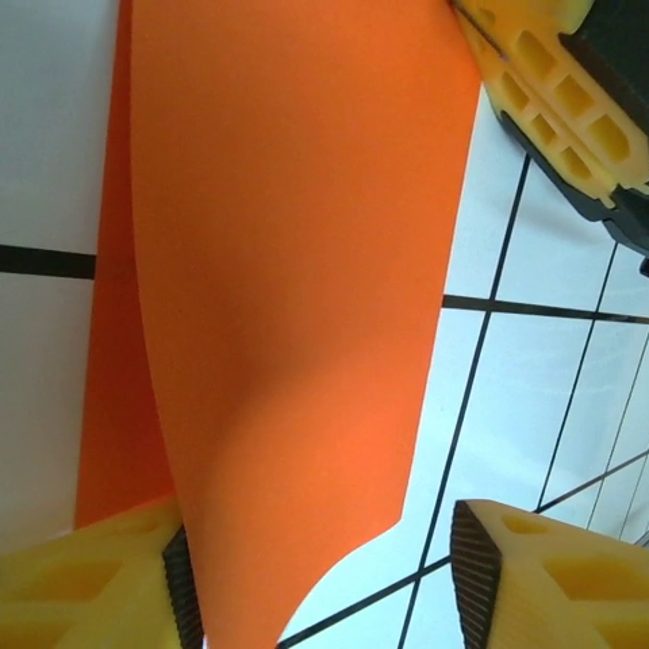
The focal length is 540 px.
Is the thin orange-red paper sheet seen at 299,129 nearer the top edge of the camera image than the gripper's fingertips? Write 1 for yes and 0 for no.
1

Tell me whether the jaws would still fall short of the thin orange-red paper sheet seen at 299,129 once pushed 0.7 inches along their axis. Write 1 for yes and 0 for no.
1

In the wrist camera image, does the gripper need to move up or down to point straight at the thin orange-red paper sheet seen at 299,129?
up

